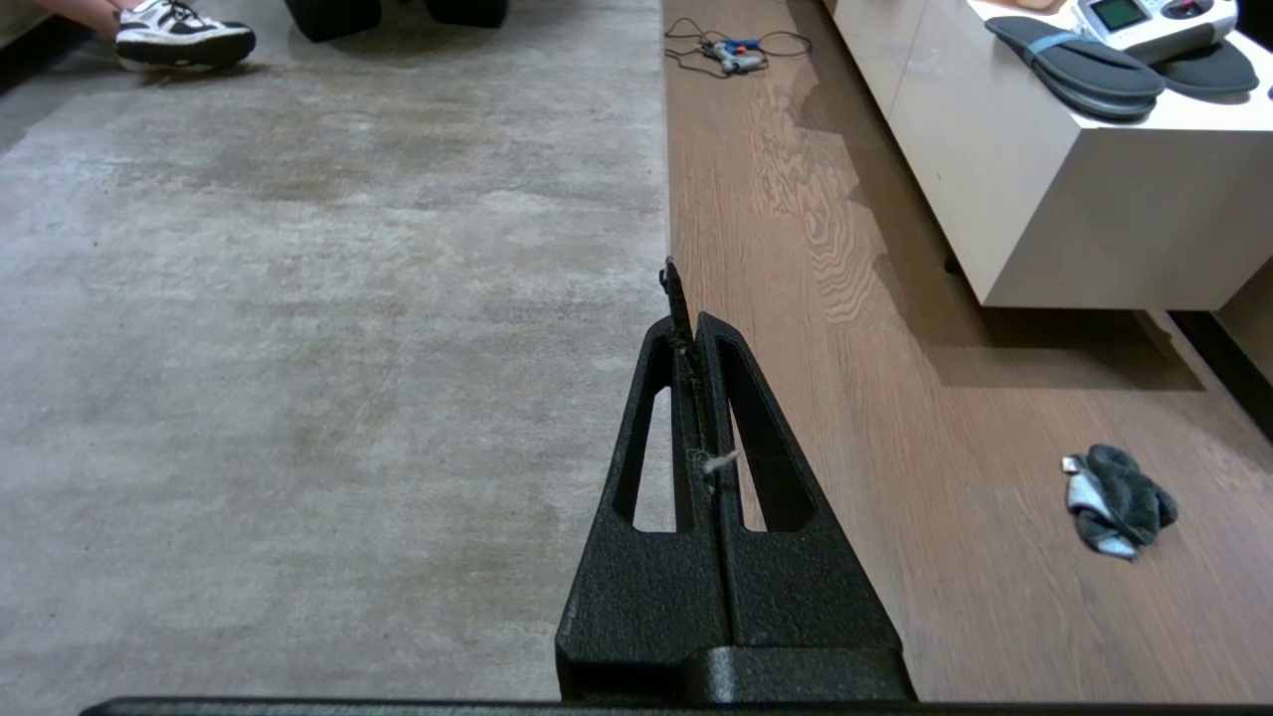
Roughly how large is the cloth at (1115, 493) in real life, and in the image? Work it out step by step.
Real size ≈ 11.4 cm
Endpoints: (1078, 531), (1140, 469)
Size in the image = √((1140 - 1078)² + (531 - 469)²) = 88 px
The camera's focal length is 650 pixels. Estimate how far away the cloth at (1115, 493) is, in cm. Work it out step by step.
Distance from the camera = focal length · real size / size in the image = 650 · 11.4 / 88 = 84.2 cm
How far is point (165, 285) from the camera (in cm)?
112.2
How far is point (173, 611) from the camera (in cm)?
76.4
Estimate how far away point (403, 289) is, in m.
1.13
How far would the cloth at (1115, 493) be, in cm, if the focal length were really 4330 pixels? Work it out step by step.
Distance from the camera = focal length · real size / size in the image = 4330 · 11.4 / 88 = 560.9 cm
